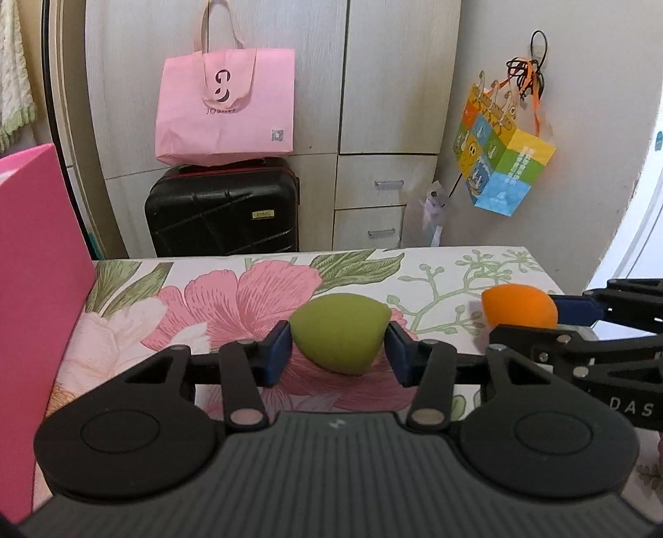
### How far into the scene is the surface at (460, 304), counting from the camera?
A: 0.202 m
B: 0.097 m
A

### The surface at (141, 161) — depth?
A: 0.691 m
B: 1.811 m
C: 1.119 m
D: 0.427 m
A

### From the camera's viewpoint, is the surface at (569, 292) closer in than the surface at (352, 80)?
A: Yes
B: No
A

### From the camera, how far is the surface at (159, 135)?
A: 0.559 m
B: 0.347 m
A

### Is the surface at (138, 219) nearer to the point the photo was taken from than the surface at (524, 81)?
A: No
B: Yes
A

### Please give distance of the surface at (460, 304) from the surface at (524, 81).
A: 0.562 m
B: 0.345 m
A

